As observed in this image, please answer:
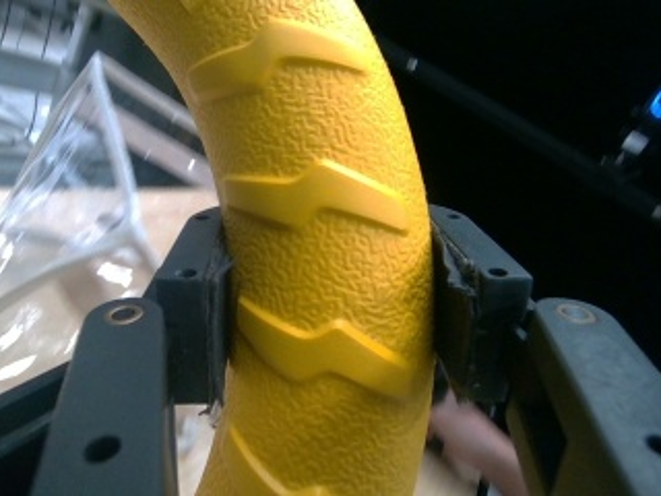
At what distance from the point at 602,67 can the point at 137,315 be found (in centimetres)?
131.7

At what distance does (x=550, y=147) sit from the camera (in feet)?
3.839

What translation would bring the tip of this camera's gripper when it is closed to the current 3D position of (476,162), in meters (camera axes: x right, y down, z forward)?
(0.400, -0.241, 1.168)

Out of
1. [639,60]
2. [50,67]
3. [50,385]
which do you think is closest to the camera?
[50,385]

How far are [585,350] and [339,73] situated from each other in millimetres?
60

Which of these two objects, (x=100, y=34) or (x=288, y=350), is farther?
(x=100, y=34)

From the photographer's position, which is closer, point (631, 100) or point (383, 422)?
point (383, 422)

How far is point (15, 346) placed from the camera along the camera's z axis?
13.37 inches

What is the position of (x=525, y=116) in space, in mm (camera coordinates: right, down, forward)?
(505, -342, 1205)

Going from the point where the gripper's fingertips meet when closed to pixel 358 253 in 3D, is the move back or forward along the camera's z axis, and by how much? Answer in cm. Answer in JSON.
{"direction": "back", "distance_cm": 3.0}

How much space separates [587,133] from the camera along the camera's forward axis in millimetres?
1147

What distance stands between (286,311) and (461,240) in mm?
38

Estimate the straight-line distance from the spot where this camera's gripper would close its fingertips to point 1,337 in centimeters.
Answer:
35.6

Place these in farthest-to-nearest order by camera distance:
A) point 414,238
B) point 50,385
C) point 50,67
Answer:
point 50,67, point 414,238, point 50,385

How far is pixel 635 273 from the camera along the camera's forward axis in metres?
1.148

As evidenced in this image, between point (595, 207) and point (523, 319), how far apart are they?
1.253 meters

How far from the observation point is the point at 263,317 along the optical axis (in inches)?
3.25

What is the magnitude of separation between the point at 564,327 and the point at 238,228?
59mm

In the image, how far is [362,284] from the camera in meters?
0.082

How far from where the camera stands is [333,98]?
0.081 m

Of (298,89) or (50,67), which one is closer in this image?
(298,89)

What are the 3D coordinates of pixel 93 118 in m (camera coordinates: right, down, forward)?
(-0.183, -0.100, 0.332)

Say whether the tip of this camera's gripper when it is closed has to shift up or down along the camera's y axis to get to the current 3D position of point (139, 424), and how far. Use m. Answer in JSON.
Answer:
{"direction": "down", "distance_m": 0.019}

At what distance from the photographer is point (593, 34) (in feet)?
3.646

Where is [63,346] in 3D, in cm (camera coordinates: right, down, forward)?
(-22.9, 8.4, 36.5)

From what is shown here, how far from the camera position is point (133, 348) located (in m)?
0.064

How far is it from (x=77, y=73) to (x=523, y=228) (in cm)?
175.4
